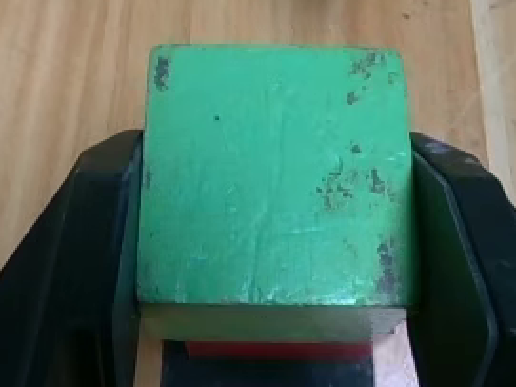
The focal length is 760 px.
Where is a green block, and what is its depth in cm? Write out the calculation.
Pixel: (278, 225)
Edges: (141, 193), (412, 193)
Apparent span = 412 − 141 = 271 px
Real span ≈ 3.9 cm
Depth = focal length × real span ÷ apparent span = 760 × 3.9 ÷ 271 = 10.9 cm
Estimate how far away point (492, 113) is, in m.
0.203
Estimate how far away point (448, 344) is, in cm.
9.4
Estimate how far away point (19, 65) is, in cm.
21.0
